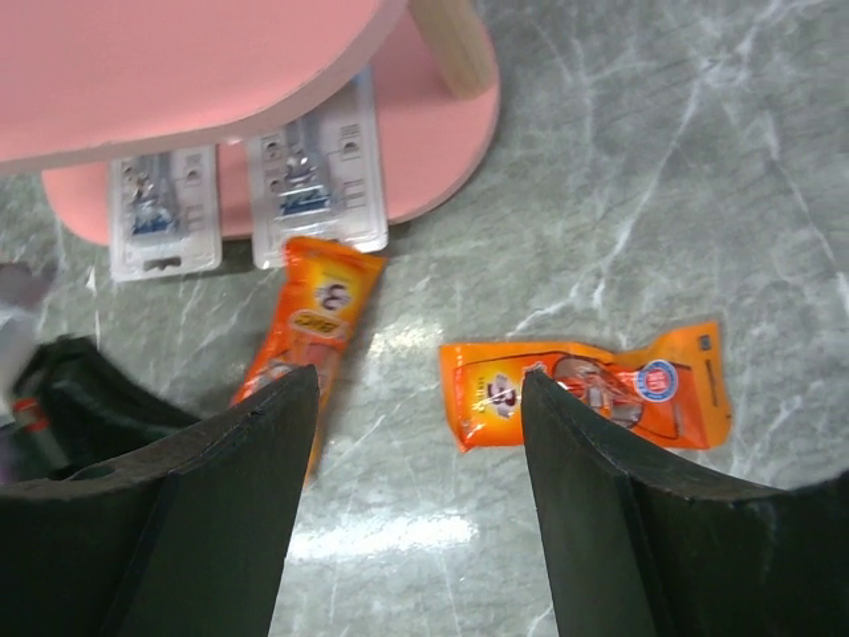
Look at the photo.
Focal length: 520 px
**To look directly at the orange BiC packet located at x=661, y=390, should a person facing the camera head-on turn left or right?**
Left

**Which half of the frame is the worse place to drop a tool that must not touch the orange BiC packet located at x=661, y=390, left or right?**
Right

